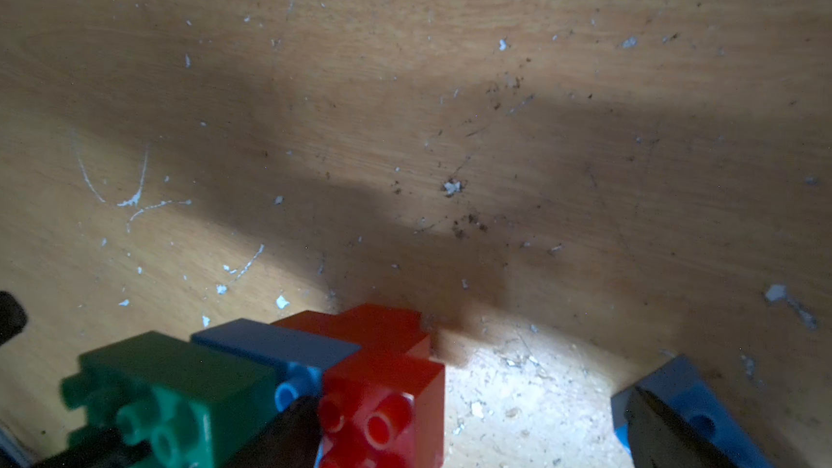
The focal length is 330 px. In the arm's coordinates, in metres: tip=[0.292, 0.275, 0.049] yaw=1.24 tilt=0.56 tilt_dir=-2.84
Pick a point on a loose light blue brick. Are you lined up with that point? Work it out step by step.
Loose light blue brick: pixel (711, 416)
Going straight down, the gripper lands at: (501, 356)
Gap right in the image ≈ 0.065 m
Gap up in the image ≈ 0.002 m
Image right, in the arm's axes = (cos(yaw), sin(yaw)) = (cos(1.24), sin(1.24)) = (0.325, 0.946)
Image up, in the arm's axes = (-sin(yaw), cos(yaw)) = (-0.946, 0.325)
Move = gap right × image right + gap up × image up = 0.065 × (0.325, 0.946) + 0.002 × (-0.946, 0.325) = (0.019, 0.062) m
Goal = tip + move = (0.292, 0.275) + (0.019, 0.062) = (0.311, 0.337) m
Length of the move = √(0.019² + 0.062²) = 0.065 m
Lined up (within 0.02 m)? 0.065 ≥ 0.02, so no
